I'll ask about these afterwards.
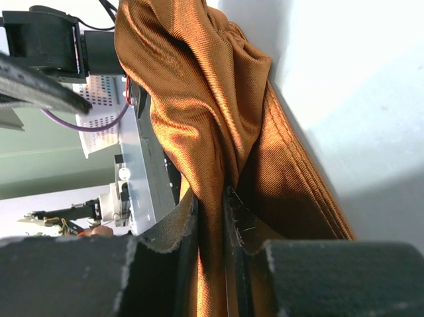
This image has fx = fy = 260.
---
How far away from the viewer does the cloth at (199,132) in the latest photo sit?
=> I'd estimate 119 millimeters.
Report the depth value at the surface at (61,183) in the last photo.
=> The camera is 2003 millimeters from the surface at (61,183) in the last photo.
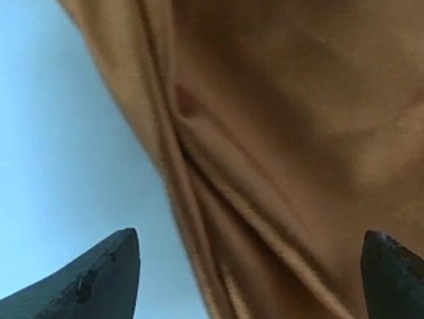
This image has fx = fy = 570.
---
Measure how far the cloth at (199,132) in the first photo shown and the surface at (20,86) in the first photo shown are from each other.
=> Around 70 millimeters.
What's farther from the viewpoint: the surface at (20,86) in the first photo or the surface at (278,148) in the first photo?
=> It would be the surface at (278,148) in the first photo.
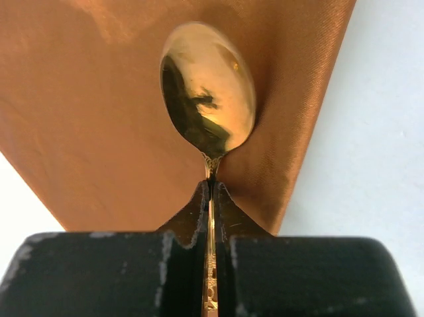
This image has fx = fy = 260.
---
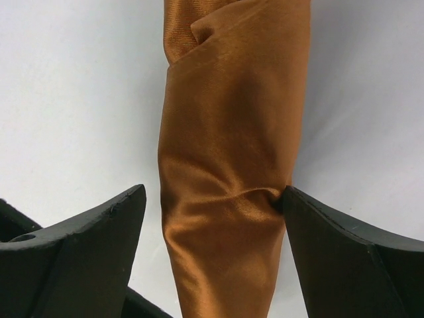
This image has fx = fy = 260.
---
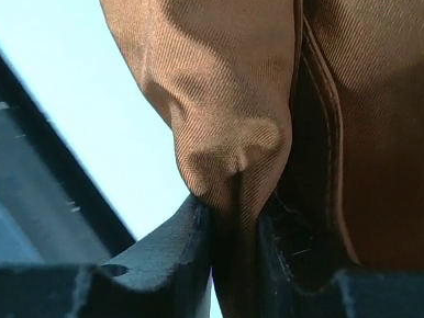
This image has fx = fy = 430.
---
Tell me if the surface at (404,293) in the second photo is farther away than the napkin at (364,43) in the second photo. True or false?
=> False
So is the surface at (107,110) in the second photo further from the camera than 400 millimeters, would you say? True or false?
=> False
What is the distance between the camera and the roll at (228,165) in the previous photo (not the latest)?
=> About 129 millimeters from the camera.
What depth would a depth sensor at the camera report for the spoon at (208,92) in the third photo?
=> It's about 104 millimeters away.
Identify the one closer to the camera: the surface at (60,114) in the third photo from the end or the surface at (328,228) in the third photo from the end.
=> It looks like the surface at (328,228) in the third photo from the end is nearer.
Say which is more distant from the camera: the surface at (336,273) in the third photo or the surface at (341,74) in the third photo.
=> Probably the surface at (341,74) in the third photo.
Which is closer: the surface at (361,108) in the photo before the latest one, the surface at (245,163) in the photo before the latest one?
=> The surface at (245,163) in the photo before the latest one is in front.
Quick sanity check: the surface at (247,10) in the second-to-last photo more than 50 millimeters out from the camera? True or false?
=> True
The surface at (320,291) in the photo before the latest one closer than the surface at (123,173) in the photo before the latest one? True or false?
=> True
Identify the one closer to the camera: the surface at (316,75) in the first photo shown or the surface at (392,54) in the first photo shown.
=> The surface at (392,54) in the first photo shown, by the look of it.
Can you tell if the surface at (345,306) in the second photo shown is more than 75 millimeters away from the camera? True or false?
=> True
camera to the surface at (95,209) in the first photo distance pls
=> I'd estimate 1058 millimeters.
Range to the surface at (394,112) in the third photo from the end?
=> Somewhere near 98 millimeters.
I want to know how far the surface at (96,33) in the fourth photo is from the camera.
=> Around 146 millimeters.
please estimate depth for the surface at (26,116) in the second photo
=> I'd say 161 millimeters.
